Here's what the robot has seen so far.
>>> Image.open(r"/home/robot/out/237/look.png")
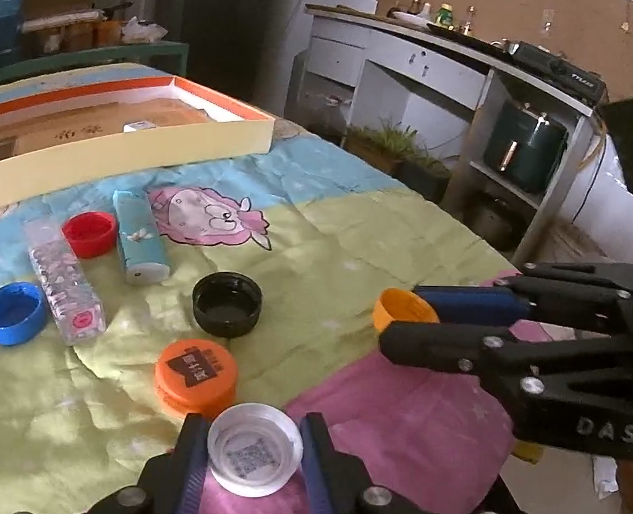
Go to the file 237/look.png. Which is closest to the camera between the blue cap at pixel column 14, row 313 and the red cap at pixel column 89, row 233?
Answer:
the blue cap
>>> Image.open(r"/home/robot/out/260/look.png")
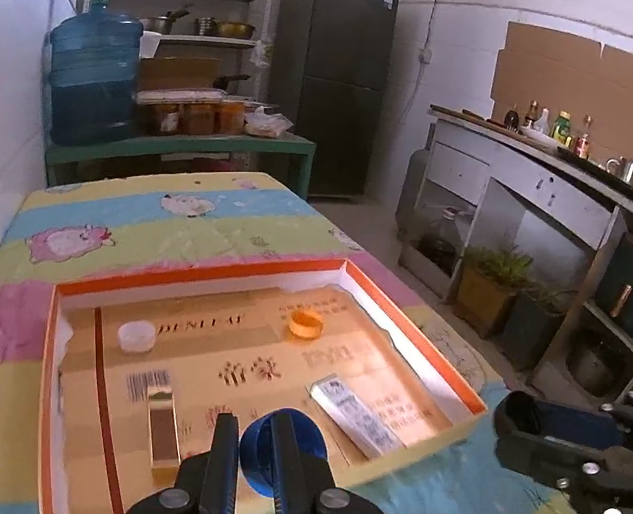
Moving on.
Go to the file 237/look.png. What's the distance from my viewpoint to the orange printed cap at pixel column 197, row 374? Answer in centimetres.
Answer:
12.1 centimeters
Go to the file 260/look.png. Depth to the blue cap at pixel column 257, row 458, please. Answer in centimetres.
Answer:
10.7 centimeters
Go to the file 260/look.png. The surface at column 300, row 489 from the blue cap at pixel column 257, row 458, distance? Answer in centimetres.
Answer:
3.6 centimeters
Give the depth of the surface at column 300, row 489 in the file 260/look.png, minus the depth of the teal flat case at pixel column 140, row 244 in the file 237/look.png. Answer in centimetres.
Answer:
-9.9 centimeters
